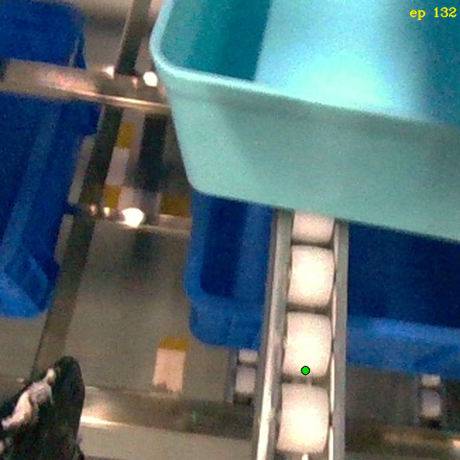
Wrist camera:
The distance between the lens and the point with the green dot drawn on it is 0.270 m.
